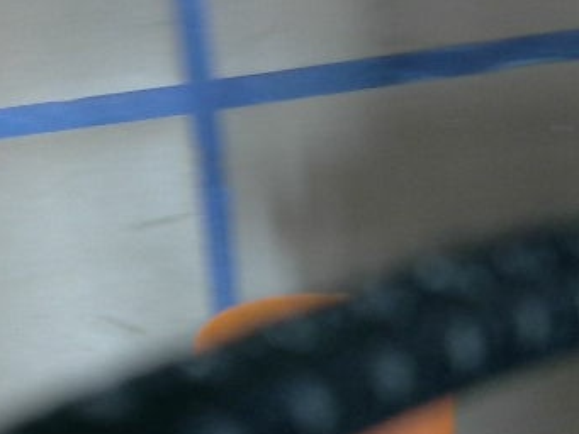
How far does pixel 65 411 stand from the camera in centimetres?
14.4

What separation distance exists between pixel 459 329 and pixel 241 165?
0.418 ft

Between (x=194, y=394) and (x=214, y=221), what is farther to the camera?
(x=214, y=221)

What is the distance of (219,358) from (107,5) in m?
0.153

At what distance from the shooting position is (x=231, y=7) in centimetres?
26.0

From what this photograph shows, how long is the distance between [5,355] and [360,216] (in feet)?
0.451

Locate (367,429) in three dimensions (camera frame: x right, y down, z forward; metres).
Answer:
(0.014, 0.038, 0.139)

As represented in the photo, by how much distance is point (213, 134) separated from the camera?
26.7 centimetres

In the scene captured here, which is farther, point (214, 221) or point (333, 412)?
point (214, 221)

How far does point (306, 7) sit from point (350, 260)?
8.7cm

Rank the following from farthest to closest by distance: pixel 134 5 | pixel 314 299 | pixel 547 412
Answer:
pixel 547 412 → pixel 134 5 → pixel 314 299

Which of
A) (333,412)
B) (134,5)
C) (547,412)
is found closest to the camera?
(333,412)

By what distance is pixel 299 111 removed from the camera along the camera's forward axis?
10.46 inches

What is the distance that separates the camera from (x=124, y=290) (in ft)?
0.909

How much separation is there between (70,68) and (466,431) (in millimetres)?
188

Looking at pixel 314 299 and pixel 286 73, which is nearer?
pixel 314 299

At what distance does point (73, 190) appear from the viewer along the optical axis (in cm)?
27.1

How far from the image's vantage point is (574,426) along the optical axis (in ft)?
0.924

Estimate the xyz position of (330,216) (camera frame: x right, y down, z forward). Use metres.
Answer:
(0.014, 0.000, 0.272)

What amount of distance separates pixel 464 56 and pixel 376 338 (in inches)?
5.53

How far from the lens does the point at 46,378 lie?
283 mm

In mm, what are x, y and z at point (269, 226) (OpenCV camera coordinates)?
(-7, 3, 273)

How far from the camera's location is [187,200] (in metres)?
0.271
